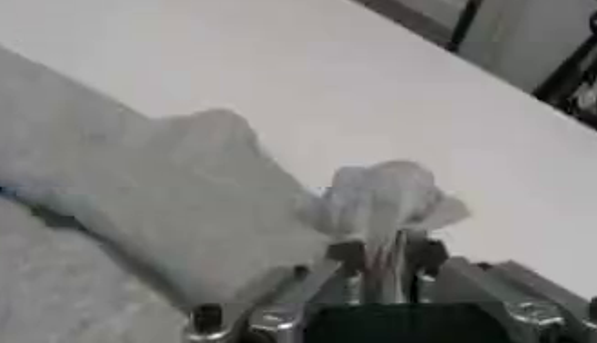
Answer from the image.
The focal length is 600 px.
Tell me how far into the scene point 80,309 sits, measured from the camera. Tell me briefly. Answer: Looks like 8.7 inches.
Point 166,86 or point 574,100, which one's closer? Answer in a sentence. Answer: Point 166,86 is closest.
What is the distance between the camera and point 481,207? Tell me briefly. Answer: 13.9 inches or so.
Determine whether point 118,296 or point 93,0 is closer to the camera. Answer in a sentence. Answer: It's point 118,296.
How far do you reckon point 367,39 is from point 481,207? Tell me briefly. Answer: Approximately 8.2 inches.
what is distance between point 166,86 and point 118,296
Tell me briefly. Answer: About 6.1 inches apart.
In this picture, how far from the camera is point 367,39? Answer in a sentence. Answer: It's about 19.8 inches away.
